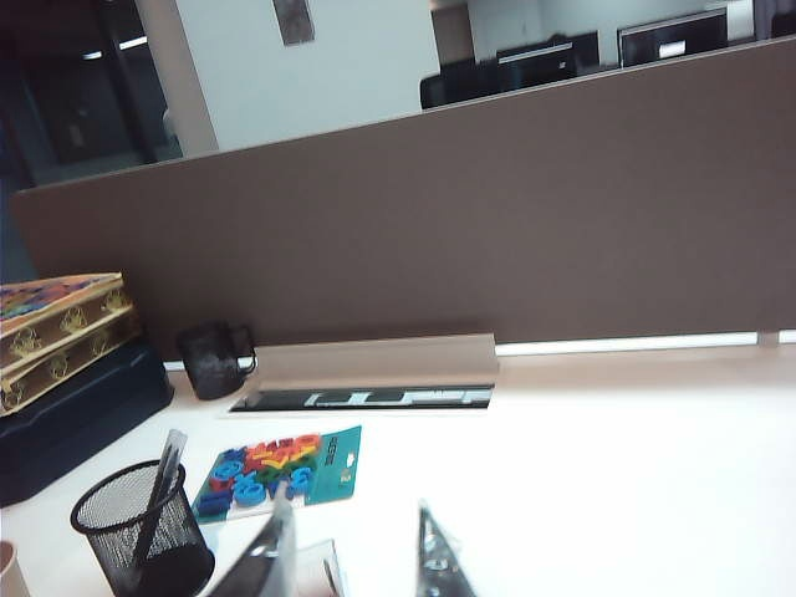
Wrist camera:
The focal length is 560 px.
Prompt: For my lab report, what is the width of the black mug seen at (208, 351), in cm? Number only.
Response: 10.2

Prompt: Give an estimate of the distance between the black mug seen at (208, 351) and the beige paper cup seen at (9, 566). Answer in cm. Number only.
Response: 43.0

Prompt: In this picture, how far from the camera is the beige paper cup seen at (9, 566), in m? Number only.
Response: 0.415

